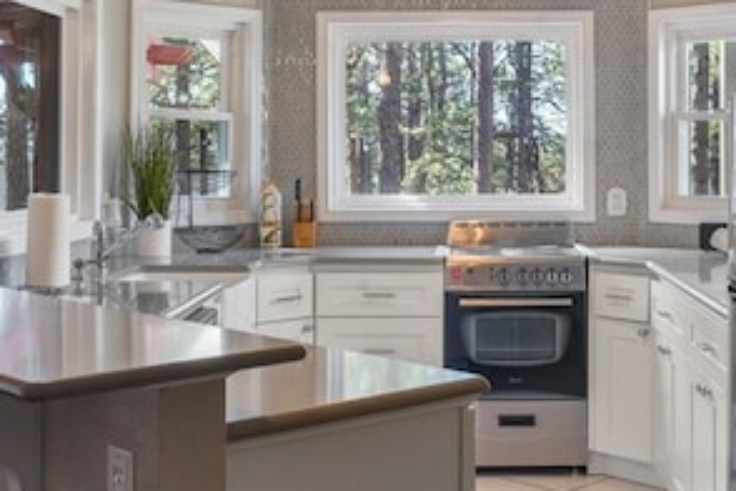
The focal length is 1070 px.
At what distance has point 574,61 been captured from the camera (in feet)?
16.7

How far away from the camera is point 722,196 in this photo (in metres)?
4.82

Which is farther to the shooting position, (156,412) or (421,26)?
(421,26)

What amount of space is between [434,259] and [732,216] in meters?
2.01

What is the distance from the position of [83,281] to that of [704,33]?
2967 mm

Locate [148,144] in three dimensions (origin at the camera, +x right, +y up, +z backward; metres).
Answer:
(-0.95, 0.45, -4.75)

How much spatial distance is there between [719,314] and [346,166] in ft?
8.03

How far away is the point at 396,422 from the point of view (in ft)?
6.59

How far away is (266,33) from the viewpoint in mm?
5197

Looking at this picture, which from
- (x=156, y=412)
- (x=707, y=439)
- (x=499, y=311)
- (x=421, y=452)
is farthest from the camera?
(x=499, y=311)

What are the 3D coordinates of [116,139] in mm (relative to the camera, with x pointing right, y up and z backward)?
(-1061, 457, -4630)

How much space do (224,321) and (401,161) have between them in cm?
166

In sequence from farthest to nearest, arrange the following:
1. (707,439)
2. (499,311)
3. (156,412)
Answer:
(499,311)
(707,439)
(156,412)

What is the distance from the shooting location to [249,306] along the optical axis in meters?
4.43

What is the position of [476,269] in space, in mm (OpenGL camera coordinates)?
(476, -101, -4624)

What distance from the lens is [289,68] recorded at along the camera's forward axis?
17.2 ft

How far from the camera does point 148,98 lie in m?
4.89

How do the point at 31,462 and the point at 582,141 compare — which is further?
the point at 582,141

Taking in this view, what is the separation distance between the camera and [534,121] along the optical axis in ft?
17.2

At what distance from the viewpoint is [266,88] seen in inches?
206

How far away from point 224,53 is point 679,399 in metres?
2.68

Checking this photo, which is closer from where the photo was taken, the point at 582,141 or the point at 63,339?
the point at 63,339

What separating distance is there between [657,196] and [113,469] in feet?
12.3
